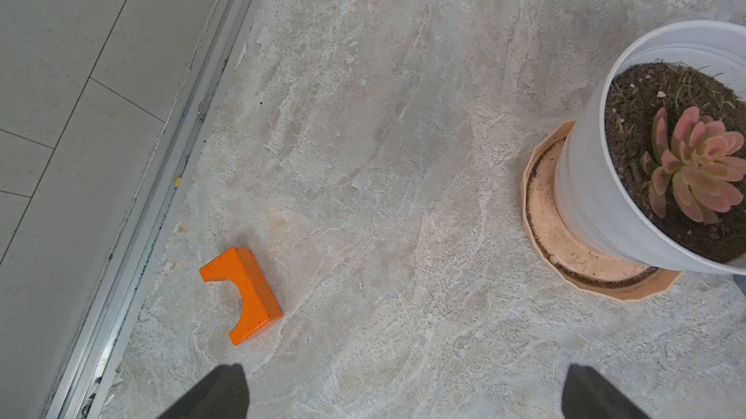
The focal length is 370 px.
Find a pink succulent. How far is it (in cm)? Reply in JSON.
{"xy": [699, 166], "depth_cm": 20.5}
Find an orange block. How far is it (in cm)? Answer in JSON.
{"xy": [235, 267], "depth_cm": 26.6}
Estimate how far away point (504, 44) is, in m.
0.341
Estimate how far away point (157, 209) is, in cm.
33.4
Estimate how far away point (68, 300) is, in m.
0.309
